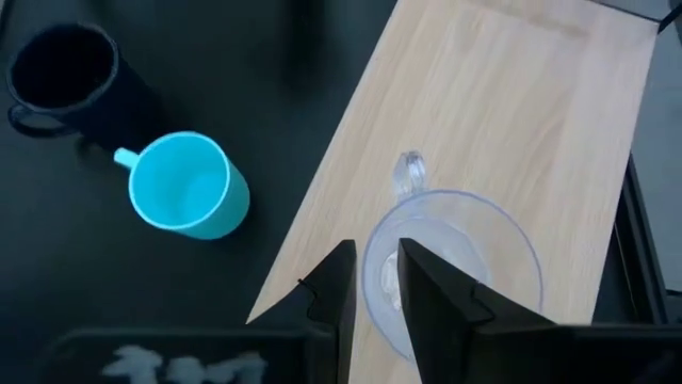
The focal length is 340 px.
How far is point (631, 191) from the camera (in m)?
0.362
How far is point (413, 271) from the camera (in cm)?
8.4
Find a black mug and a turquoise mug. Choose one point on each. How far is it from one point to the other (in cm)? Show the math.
Black mug: at (75, 84), depth ≈ 37.0 cm
Turquoise mug: at (188, 190), depth ≈ 36.5 cm
Difference in the image plane ≈ 17.1 cm
Depth difference = 37.0 - 36.5 = 0.5 cm
Distance = √(difference in the image plane² + depth difference²) = √(17.1² + 0.5²) = 17.1 cm
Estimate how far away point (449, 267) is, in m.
0.081
